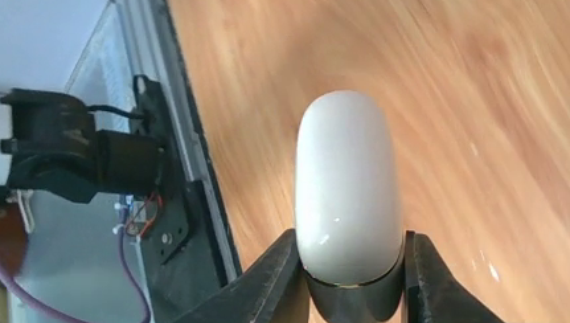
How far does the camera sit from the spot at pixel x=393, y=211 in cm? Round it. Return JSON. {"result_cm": 12}
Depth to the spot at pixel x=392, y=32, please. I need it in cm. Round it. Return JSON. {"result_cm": 38}
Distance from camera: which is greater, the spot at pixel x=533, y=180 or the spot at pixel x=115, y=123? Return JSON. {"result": "spot at pixel x=115, y=123"}
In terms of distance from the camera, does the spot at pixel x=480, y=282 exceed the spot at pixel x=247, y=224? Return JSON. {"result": false}
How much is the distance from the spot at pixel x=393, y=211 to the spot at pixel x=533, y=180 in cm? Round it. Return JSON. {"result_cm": 20}
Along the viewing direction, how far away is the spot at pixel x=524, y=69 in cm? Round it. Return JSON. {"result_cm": 29}
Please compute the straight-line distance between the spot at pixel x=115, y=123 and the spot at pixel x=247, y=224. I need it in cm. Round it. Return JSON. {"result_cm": 30}
